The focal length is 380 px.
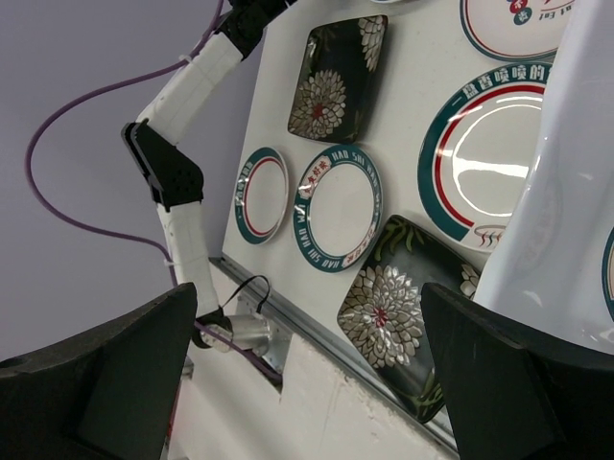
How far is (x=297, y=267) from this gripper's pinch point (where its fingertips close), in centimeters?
53.5

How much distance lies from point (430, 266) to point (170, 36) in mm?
692

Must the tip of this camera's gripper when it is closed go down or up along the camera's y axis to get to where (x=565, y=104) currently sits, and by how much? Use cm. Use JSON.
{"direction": "up", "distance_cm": 10.7}

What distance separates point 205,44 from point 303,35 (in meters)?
0.269

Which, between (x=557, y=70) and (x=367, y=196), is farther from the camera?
(x=367, y=196)

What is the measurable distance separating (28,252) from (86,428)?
826 millimetres

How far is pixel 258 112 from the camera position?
83.5 centimetres

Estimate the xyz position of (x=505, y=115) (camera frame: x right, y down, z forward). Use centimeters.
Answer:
(21.5, -13.0, 41.6)

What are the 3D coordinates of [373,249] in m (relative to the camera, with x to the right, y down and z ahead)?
(0.085, 0.023, 0.520)

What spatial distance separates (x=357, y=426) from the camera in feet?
1.758

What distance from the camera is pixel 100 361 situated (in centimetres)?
8.1

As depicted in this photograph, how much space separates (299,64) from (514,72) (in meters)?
0.437

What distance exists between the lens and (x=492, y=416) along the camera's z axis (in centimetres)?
9.1

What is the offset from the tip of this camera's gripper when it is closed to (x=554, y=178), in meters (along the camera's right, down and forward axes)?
(0.170, -0.061, 0.109)

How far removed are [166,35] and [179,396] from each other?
0.896 metres

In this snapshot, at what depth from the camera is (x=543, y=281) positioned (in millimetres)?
298

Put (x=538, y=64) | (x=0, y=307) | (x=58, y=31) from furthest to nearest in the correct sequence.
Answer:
(x=0, y=307) → (x=58, y=31) → (x=538, y=64)

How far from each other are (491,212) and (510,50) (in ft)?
0.594

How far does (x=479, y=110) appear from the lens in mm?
436

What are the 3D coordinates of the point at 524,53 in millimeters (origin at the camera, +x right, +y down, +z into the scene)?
(230, -194, 404)

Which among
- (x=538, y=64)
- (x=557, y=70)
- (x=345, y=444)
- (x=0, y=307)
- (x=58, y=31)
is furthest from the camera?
(x=0, y=307)

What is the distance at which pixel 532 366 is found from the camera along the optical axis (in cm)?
7.4

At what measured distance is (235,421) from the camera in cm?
80.0

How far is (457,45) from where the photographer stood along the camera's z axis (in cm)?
46.9

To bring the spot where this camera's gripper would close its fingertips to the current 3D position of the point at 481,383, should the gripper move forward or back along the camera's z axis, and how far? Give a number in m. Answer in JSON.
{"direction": "back", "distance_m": 0.052}

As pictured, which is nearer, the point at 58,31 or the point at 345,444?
the point at 345,444

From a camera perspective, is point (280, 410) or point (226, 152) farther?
point (226, 152)
